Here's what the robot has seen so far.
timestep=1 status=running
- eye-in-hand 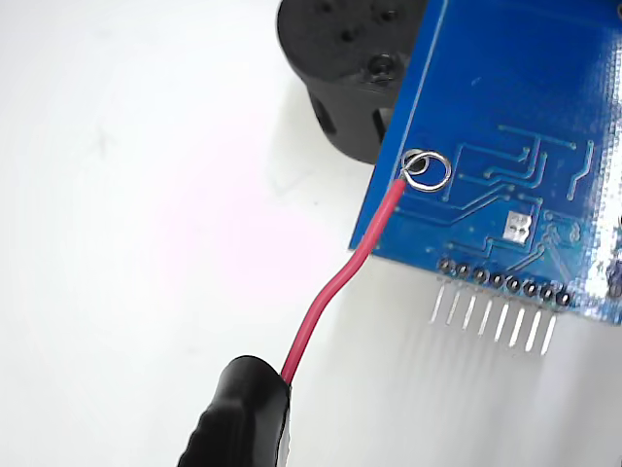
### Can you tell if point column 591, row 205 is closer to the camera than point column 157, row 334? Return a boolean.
true

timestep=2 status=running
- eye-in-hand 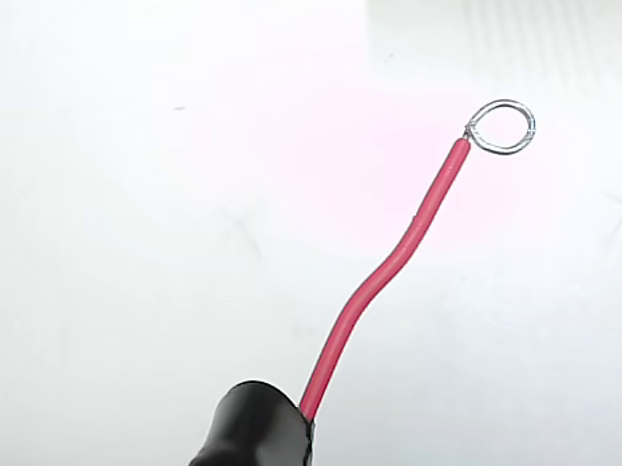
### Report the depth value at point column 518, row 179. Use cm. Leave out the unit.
26.2

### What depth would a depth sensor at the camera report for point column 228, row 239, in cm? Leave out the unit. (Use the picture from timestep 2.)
25.9

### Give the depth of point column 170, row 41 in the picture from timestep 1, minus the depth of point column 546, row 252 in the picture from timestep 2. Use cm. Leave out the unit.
9.8

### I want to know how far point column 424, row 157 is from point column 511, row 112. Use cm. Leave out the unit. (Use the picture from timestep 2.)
3.1

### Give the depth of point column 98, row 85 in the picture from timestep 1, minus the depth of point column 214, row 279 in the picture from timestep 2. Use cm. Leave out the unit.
9.8

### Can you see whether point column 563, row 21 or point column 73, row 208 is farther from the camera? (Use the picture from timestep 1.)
point column 73, row 208

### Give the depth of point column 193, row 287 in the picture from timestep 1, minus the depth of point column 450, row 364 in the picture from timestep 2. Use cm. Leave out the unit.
6.5

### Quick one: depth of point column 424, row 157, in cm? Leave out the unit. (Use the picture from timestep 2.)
26.7

